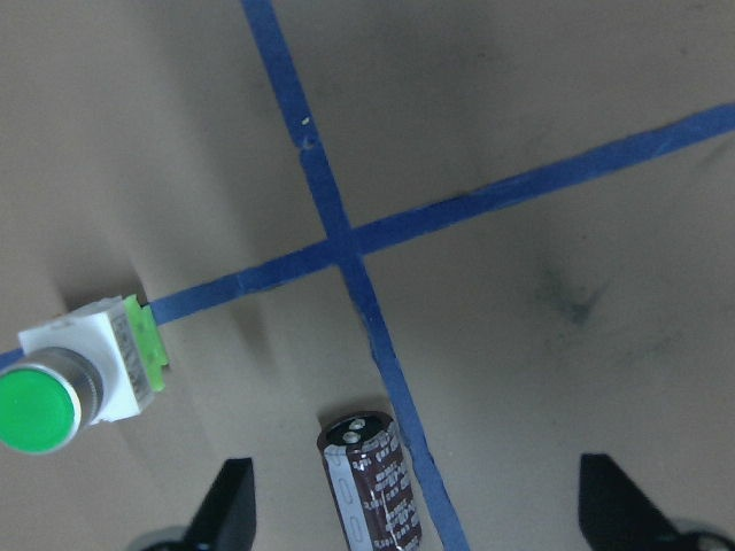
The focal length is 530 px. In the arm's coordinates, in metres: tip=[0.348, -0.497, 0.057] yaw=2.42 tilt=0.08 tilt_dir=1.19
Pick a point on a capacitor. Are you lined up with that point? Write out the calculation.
Capacitor: pixel (365, 467)
Going straight down, the gripper lands at: (397, 396)
Offset right in the image ≈ -0.014 m
Offset up in the image ≈ -0.013 m
Image right, in the arm's axes = (cos(yaw), sin(yaw)) = (cos(2.42), sin(2.42)) = (-0.751, 0.661)
Image up, in the arm's axes = (-sin(yaw), cos(yaw)) = (-0.661, -0.751)
Move = offset right × image right + offset up × image up = -0.014 × (-0.751, 0.661) + (-0.013) × (-0.661, -0.751) = (0.019, 0.001) m
New position = tip + move = (0.348, -0.497) + (0.019, 0.001) = (0.367, -0.496) m
Distance to move = √(0.019² + 0.001²) = 0.019 m
Lined up (within 0.02 m)? 0.019 < 0.02, so yes
